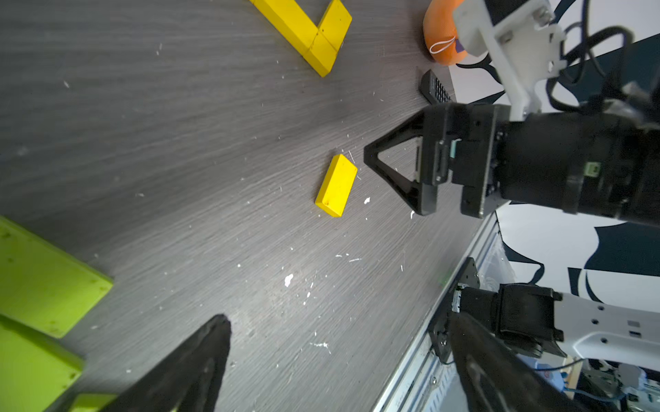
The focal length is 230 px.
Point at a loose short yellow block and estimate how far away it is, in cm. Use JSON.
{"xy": [336, 185], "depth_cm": 25.4}
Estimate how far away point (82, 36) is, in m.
0.144
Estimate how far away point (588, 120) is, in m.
0.120
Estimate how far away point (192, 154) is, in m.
0.177
